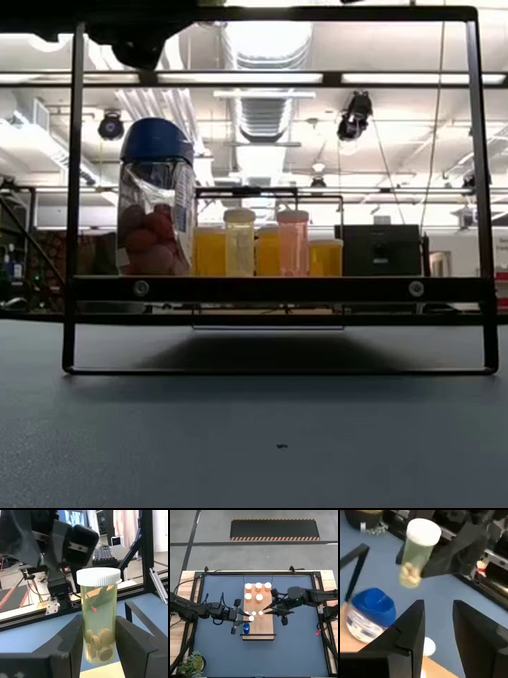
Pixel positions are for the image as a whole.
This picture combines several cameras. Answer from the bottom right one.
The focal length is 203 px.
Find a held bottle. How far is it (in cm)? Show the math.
Pixel: (415, 552)
Opposite edges: (401, 584), (428, 520)
Size in pixels = √((428 − 401)² + (584 − 520)²) = 69 px
Real size ≈ 6.0 cm
Depth = focal length × real size ÷ size in pixels = 203 × 6.0 ÷ 69 = 17.7 cm
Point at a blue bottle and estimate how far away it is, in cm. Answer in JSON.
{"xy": [371, 613], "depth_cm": 26.7}
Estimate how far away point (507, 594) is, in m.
0.679
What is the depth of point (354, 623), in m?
0.290
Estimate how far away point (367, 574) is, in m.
0.476
